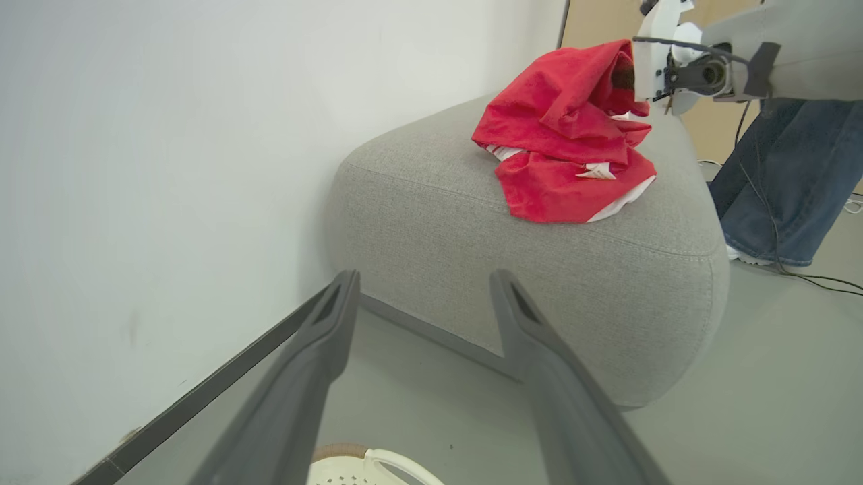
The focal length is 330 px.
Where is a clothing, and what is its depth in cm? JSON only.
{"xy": [559, 147], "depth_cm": 35.3}
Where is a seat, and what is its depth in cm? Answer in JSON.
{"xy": [437, 203], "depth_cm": 42.0}
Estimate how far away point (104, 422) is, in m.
0.372
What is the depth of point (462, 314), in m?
0.455
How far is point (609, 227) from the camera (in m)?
0.344
